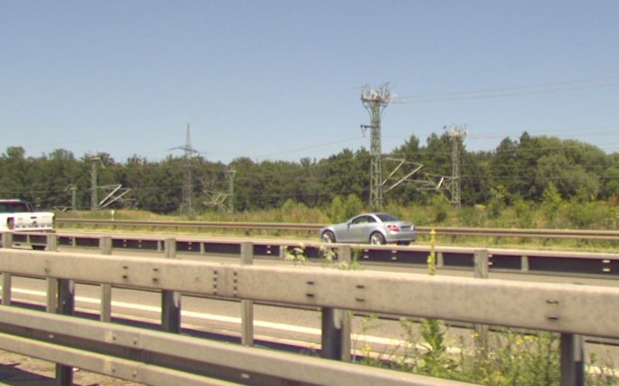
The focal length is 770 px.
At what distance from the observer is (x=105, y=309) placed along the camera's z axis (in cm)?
1202

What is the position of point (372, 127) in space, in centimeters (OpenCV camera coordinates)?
(512, -524, 6270)

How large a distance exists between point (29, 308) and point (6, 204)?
16.0 meters

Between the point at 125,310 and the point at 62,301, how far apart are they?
70.1 inches

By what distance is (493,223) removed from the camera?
35.2 metres

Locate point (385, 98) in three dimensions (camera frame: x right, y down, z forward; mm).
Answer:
(6134, -7404, 61946)

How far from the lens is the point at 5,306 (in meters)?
11.8

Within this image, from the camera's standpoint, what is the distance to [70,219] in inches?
1003

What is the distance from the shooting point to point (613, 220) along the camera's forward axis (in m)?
32.2

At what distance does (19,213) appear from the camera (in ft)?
85.1

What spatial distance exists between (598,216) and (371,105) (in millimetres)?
31738

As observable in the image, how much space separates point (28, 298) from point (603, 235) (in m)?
20.1

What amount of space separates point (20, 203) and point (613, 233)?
66.4 ft

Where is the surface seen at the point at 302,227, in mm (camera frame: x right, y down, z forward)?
(-374, 1828, 43324)

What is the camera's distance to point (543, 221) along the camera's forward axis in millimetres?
34701

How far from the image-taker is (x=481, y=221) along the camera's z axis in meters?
36.7

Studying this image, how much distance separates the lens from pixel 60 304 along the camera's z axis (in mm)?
12771
